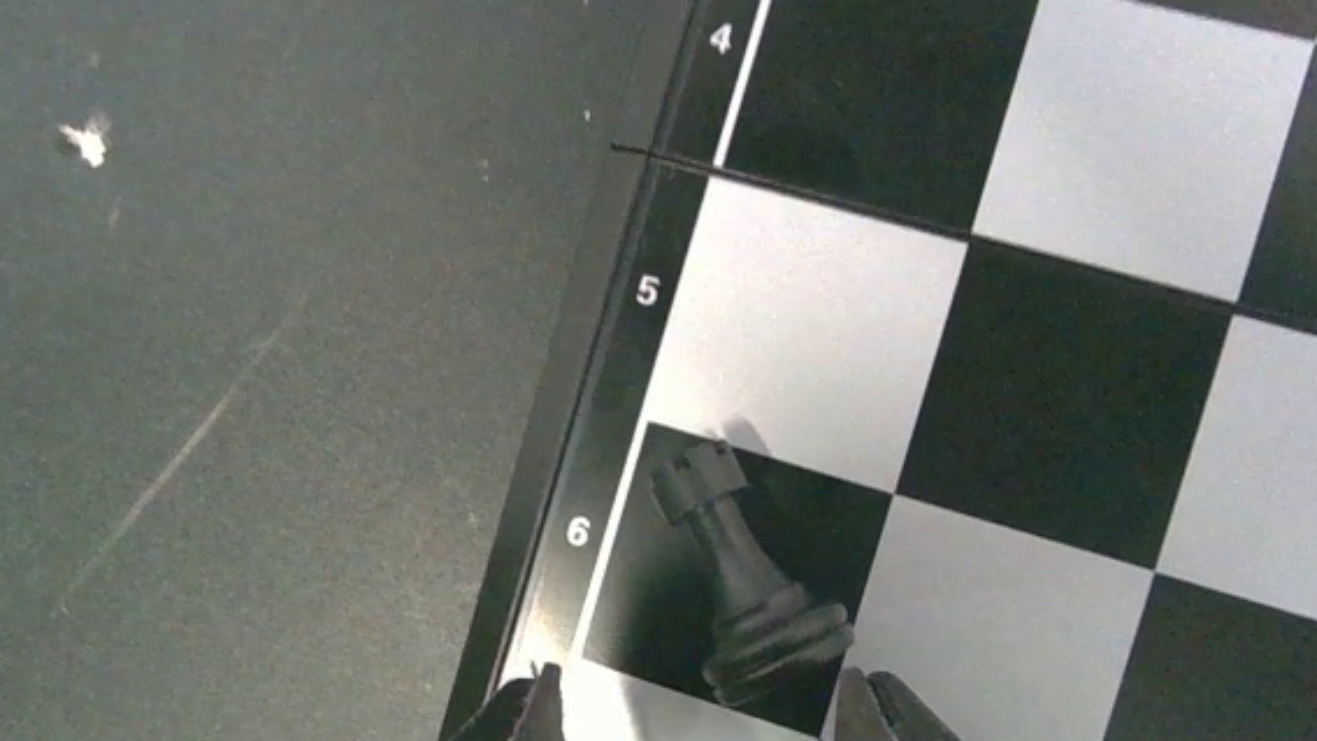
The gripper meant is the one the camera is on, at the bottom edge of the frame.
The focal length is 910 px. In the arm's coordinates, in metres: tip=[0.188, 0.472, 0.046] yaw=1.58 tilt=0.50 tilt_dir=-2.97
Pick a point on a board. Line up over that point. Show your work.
Board: pixel (804, 328)
Spot straight below the gripper: (709, 686)
Offset right in the image: about 0.011 m
Offset up in the image: about 0.043 m
Image right, in the arm's axes = (cos(yaw), sin(yaw)) = (cos(1.58), sin(1.58)) = (-0.009, 1.000)
Image up, in the arm's axes = (-sin(yaw), cos(yaw)) = (-1.000, -0.009)
Move = offset right * image right + offset up * image up = 0.011 * (-0.009, 1.000) + 0.043 * (-1.000, -0.009) = (-0.043, 0.011) m
Goal = tip + move = (0.188, 0.472) + (-0.043, 0.011) = (0.145, 0.483) m
Distance to move = sqrt((-0.043)^2 + 0.011^2) = 0.044 m
Lined up to begin with (within 0.02 m)? 0.044 >= 0.02, so no
